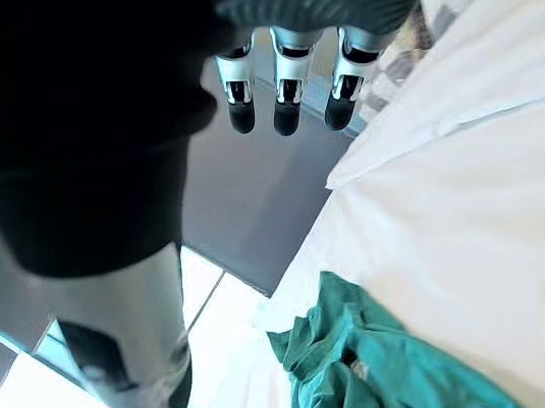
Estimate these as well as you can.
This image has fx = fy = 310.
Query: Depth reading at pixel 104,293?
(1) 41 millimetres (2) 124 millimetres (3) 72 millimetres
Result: 3
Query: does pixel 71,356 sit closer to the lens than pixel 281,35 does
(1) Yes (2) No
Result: 1
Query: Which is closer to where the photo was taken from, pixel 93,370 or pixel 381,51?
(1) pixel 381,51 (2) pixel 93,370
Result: 2
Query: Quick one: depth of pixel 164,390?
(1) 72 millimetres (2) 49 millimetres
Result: 1
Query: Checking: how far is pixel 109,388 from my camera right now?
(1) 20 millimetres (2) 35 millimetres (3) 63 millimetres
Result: 3
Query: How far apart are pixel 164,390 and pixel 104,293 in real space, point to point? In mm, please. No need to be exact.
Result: 27 millimetres
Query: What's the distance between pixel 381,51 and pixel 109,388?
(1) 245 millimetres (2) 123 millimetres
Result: 2
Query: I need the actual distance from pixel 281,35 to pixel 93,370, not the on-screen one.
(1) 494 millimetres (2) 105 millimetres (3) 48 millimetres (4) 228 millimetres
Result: 2
